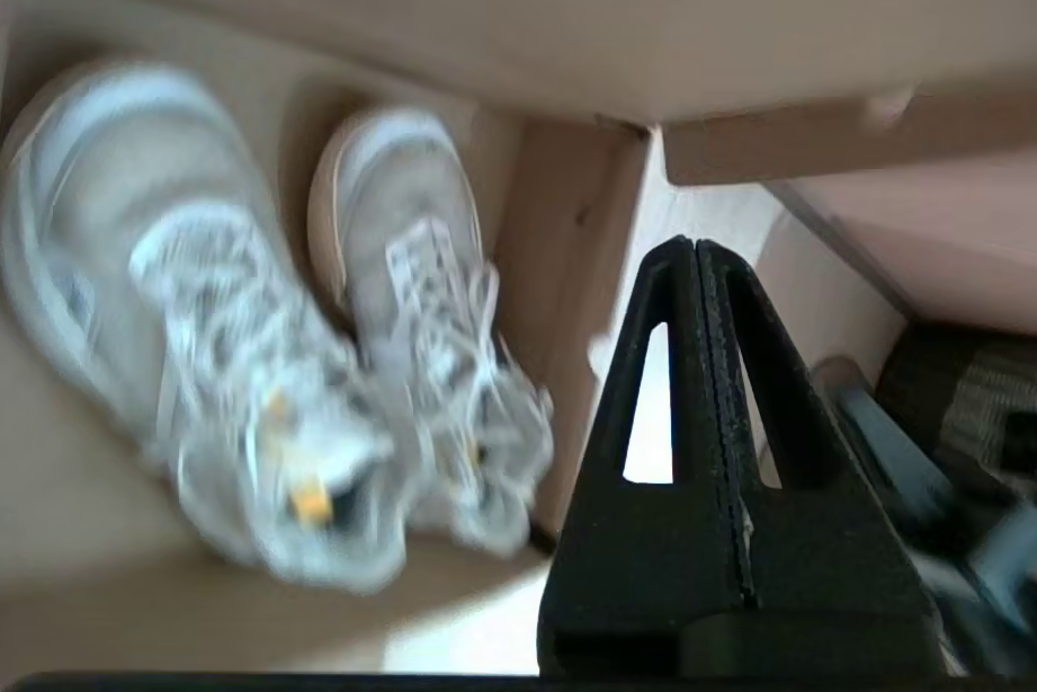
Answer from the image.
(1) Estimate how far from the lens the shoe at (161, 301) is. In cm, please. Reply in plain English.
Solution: From the viewpoint of this photo, the shoe at (161, 301) is 31.8 centimetres away.
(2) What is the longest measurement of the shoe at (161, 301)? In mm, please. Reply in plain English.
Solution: Measured end to end, the shoe at (161, 301) is approximately 267 millimetres.
